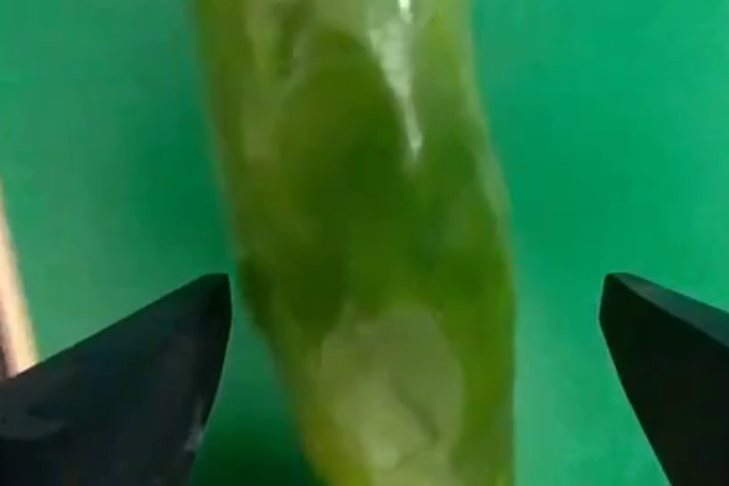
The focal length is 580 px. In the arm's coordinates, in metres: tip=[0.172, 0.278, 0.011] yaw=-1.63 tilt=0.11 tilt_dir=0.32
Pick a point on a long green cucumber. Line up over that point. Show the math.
Long green cucumber: pixel (363, 210)
Where the gripper would land: (437, 310)
Error right in the picture ≈ -0.013 m
Error up in the picture ≈ 0.020 m
Picture right, in the arm's axes = (cos(yaw), sin(yaw)) = (cos(-1.63), sin(-1.63)) = (-0.059, -0.998)
Picture up, in the arm's axes = (-sin(yaw), cos(yaw)) = (0.998, -0.059)
Move = error right · picture right + error up · picture up = -0.013 · (-0.059, -0.998) + 0.020 · (0.998, -0.059) = (0.021, 0.012) m
Goal = tip + move = (0.172, 0.278) + (0.021, 0.012) = (0.193, 0.290) m
Distance to move = √(0.021² + 0.012²) = 0.024 m
Lined up before the move (within 0.02 m)? 0.024 ≥ 0.02, so no
